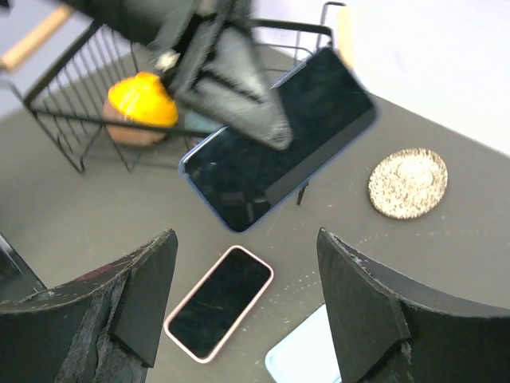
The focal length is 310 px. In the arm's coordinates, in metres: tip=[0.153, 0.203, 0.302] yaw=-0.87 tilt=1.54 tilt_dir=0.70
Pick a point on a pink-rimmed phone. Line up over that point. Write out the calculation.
Pink-rimmed phone: at (202, 322)
Where the gripper would land: (238, 358)
Error right in the image ≈ -0.047 m
Error up in the image ≈ 0.039 m
Image right, in the arm's axes = (cos(yaw), sin(yaw)) = (cos(-0.87), sin(-0.87)) = (0.645, -0.764)
Image up, in the arm's axes = (-sin(yaw), cos(yaw)) = (0.764, 0.645)
Move = error right · image right + error up · image up = -0.047 · (0.645, -0.764) + 0.039 · (0.764, 0.645) = (-0.001, 0.061) m
Target = tip + move = (0.153, 0.203) + (-0.001, 0.061) = (0.152, 0.264) m
Distance to move = √((-0.001)² + 0.061²) = 0.061 m
Lined up already (within 0.02 m)? 0.061 ≥ 0.02, so no
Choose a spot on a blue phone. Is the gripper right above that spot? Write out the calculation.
Blue phone: at (243, 177)
Where the gripper would land: (238, 358)
Error right in the image ≈ -0.002 m
Error up in the image ≈ 0.072 m
Image right, in the arm's axes = (cos(yaw), sin(yaw)) = (cos(-0.87), sin(-0.87)) = (0.645, -0.764)
Image up, in the arm's axes = (-sin(yaw), cos(yaw)) = (0.764, 0.645)
Move = error right · image right + error up · image up = -0.002 · (0.645, -0.764) + 0.072 · (0.764, 0.645) = (0.054, 0.048) m
Target = tip + move = (0.153, 0.203) + (0.054, 0.048) = (0.207, 0.251) m
Distance to move = √(0.054² + 0.048²) = 0.072 m
Lined up (within 0.02 m)? 0.072 ≥ 0.02, so no
